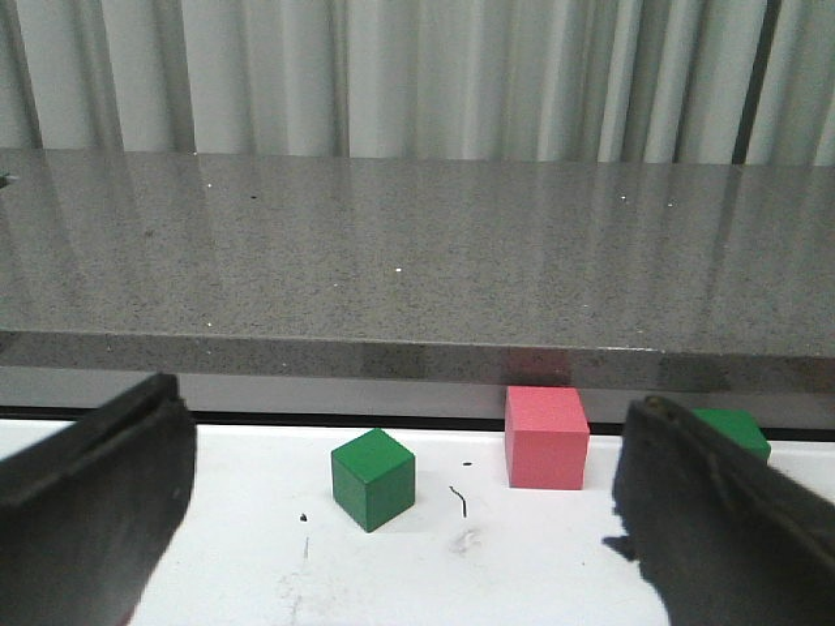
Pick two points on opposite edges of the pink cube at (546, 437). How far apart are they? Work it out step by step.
True span: about 8.2 cm
Opposite edges: (545, 487), (548, 387)
Apparent span = sqrt((548 - 545)^2 + (487 - 387)^2) = 100 px
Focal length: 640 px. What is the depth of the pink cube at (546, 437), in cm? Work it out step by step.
Depth = focal length * true span / apparent span = 640 * 8.2 / 100 = 52.5 cm
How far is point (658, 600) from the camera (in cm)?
43.8
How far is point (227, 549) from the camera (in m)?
0.474
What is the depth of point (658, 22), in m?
1.058
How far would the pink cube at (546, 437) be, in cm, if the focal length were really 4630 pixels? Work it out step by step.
Depth = focal length * true span / apparent span = 4630 * 8.2 / 100 = 379.7 cm
